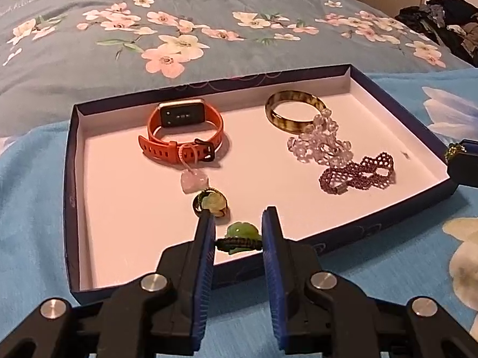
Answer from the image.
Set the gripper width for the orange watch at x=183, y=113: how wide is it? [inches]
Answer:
2.7 inches
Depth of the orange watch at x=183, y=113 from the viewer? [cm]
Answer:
29.4 centimeters
